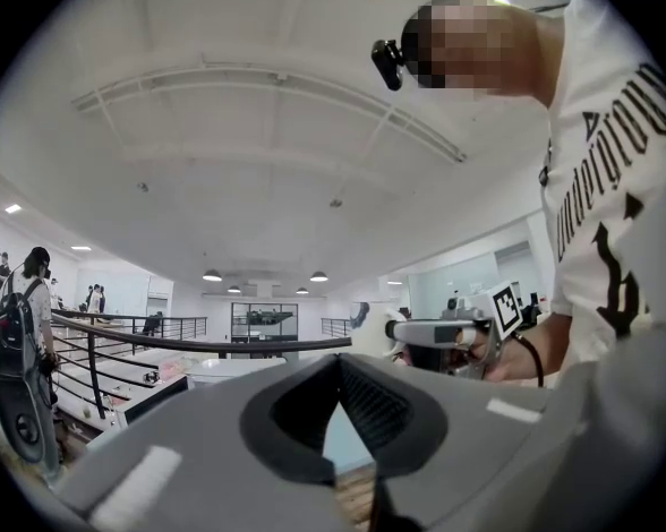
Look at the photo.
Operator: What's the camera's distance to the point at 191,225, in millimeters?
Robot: roughly 3614 millimeters
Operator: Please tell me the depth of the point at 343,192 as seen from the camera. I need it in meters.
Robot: roughly 3.301 meters
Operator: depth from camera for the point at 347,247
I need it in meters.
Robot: roughly 5.416 meters
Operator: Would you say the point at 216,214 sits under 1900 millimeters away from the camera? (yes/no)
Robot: no
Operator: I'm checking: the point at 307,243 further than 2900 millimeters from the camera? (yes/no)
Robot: yes
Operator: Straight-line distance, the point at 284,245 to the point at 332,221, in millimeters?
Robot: roughly 1712 millimeters
